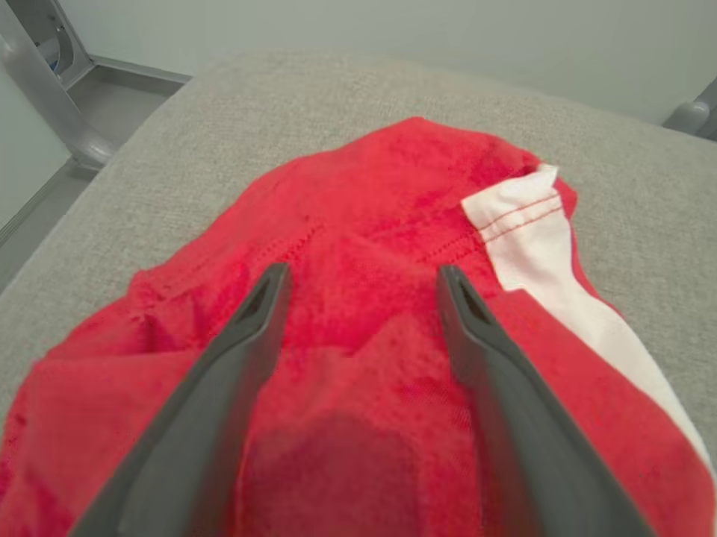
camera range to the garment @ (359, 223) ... 0.129 metres
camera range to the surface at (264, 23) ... 0.494 metres
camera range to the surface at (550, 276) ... 0.115 metres
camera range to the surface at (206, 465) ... 0.061 metres
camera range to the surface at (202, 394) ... 0.068 metres
